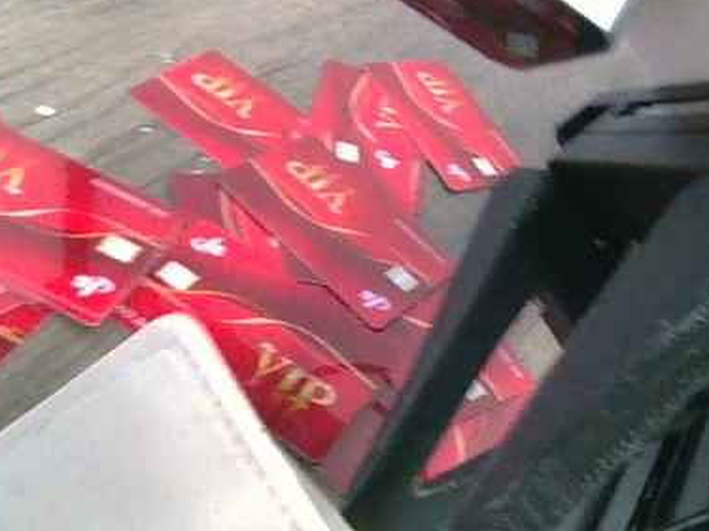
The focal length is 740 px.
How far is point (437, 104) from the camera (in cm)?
36.1
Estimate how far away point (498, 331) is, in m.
0.144
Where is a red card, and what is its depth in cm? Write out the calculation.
Position in the image: (207, 97)
Edge pixels: (169, 70), (273, 146)
Size in the image = √((273 - 169)² + (146 - 70)²) = 129 px
Physical size ≈ 5.4 cm
Depth = focal length × physical size / size in the image = 740 × 5.4 / 129 = 31.0 cm
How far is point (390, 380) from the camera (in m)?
0.252
